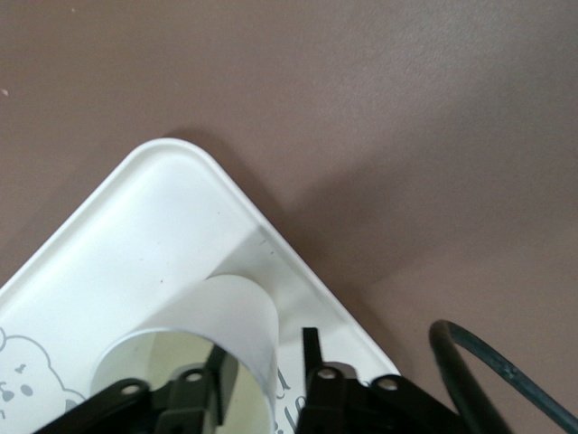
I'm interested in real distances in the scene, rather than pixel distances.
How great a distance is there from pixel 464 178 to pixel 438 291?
66mm

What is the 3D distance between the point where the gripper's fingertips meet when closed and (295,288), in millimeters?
51

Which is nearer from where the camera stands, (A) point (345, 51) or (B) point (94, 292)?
(A) point (345, 51)

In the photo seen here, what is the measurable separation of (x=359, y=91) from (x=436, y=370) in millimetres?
171

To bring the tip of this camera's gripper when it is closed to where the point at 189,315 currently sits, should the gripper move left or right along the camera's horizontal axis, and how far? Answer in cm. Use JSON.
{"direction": "left", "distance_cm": 3.3}

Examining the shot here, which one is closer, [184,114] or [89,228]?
[184,114]

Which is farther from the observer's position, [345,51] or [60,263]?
[60,263]

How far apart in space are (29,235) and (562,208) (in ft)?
1.045

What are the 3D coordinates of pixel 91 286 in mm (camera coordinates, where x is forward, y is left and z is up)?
(227, 131, -44)

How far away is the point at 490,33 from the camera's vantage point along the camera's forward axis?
0.562 ft

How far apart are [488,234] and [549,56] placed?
93 mm

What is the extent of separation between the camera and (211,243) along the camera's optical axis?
0.209 meters

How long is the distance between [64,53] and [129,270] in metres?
0.132

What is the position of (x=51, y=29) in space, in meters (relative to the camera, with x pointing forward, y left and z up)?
(0.196, 0.135, 0.107)

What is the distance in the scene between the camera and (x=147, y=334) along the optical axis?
17.7 centimetres

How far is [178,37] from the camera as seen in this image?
189 millimetres

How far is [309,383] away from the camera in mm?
113

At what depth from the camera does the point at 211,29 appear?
18.6 centimetres

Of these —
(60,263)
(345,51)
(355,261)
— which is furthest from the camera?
(60,263)

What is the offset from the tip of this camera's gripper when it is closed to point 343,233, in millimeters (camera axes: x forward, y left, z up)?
(38, -41, 51)

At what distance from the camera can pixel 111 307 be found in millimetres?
229

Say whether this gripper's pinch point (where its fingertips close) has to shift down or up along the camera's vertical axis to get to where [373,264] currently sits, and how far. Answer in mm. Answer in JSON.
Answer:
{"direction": "up", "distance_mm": 33}

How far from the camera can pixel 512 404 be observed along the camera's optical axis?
212 millimetres

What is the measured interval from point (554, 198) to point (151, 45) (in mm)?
233

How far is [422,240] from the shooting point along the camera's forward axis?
0.197 meters

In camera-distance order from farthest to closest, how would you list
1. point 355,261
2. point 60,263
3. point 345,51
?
point 60,263 → point 355,261 → point 345,51

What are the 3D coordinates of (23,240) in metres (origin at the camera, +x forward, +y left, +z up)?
(0.227, 0.176, -0.014)
